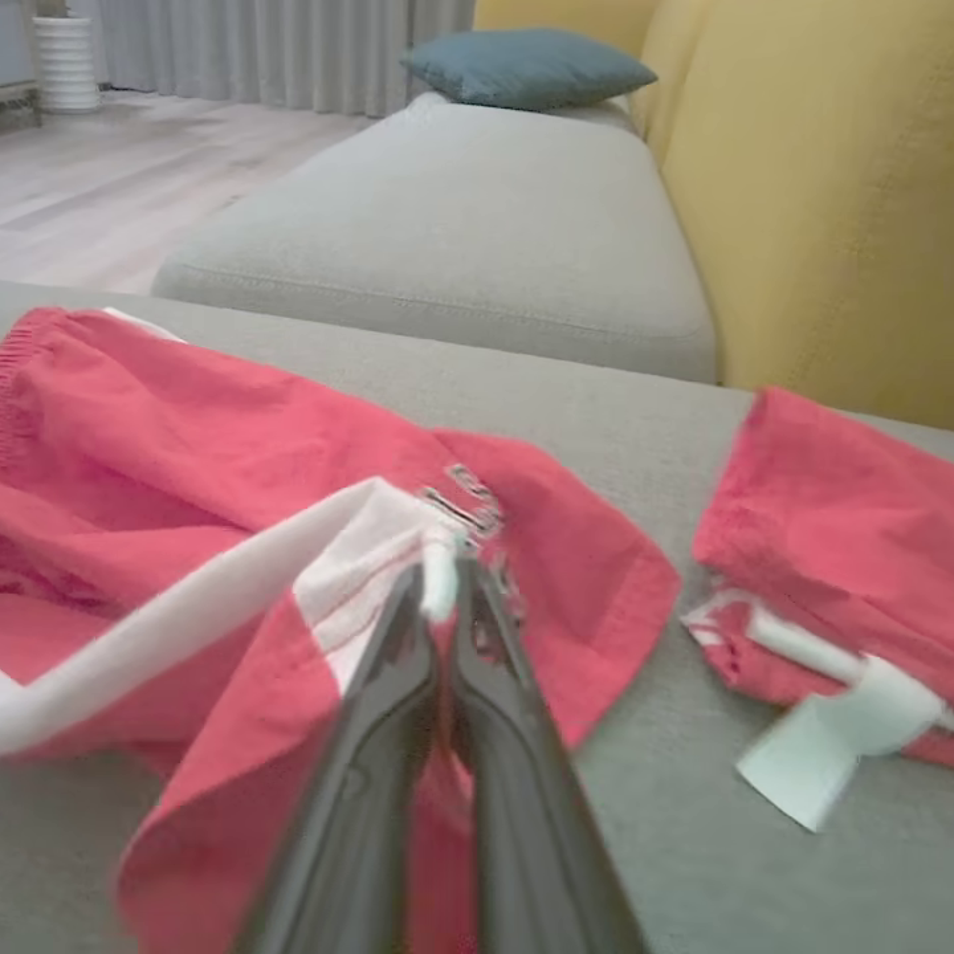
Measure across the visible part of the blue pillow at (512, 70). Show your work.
Real span ≈ 58.1 cm
Edges: (408, 70), (649, 70)
Span in the image = 649 − 408 = 241 px
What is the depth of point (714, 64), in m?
1.016
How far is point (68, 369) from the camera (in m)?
0.238
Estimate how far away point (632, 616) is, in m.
0.215
